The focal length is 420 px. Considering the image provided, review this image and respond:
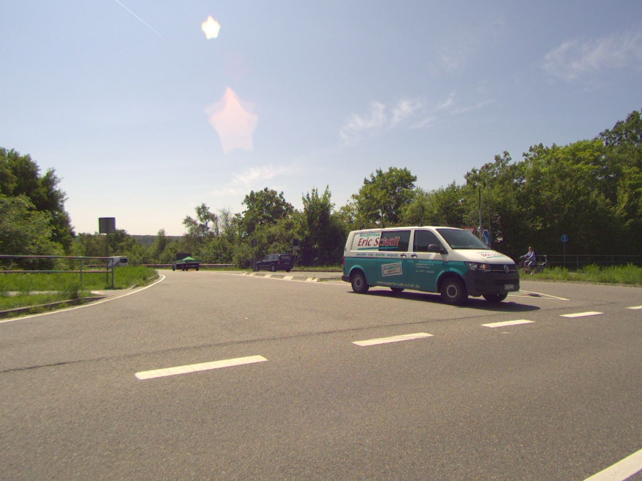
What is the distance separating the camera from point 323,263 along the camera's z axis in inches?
1457

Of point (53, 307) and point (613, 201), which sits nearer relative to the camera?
point (53, 307)

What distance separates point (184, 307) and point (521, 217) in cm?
3231

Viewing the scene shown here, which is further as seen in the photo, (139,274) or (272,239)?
(272,239)

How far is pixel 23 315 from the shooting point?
25.2 feet

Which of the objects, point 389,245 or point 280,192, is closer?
point 389,245

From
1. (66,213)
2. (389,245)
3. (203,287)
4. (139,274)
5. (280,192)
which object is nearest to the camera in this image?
(389,245)

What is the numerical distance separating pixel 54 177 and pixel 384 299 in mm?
40348

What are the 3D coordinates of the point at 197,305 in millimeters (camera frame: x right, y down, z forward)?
(-2802, 1418, 9446)

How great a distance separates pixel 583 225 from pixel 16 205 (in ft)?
142

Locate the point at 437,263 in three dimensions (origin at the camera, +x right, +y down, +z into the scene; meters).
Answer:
(2.86, 0.54, 10.75)

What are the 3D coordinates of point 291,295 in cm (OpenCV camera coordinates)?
(-80, 141, 1120)

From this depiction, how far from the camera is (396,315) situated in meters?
8.32

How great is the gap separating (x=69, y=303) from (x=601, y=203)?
1500 inches

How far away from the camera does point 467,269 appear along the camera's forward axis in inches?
399

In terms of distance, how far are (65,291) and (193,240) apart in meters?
58.0

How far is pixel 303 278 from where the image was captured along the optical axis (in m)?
19.9

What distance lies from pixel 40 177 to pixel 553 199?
148ft

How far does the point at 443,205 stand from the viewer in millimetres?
37459

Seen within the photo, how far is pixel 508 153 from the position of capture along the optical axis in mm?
42585

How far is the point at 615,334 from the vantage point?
7.19m

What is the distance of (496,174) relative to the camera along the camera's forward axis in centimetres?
3791

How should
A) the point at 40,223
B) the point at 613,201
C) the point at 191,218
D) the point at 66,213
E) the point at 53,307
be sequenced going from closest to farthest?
the point at 53,307, the point at 40,223, the point at 613,201, the point at 66,213, the point at 191,218
